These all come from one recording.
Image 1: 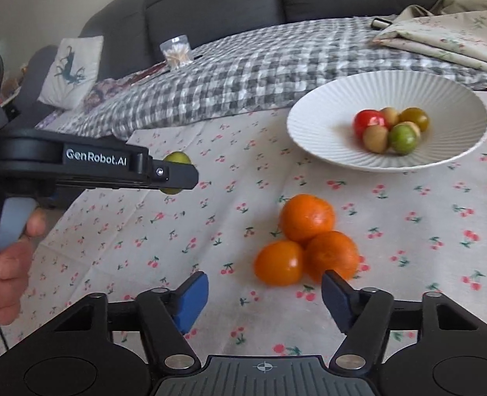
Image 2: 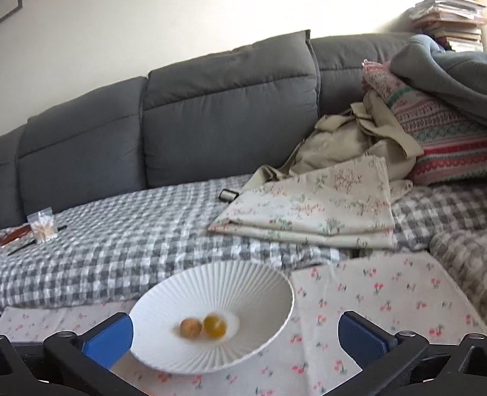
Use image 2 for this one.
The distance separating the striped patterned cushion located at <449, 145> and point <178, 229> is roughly 55.0 centimetres.
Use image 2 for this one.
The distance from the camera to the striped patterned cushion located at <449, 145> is 51.3 centimetres.
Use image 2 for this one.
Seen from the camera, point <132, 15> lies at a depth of 112.2 centimetres.
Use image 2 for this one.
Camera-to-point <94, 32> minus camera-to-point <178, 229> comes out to 54.7 centimetres.
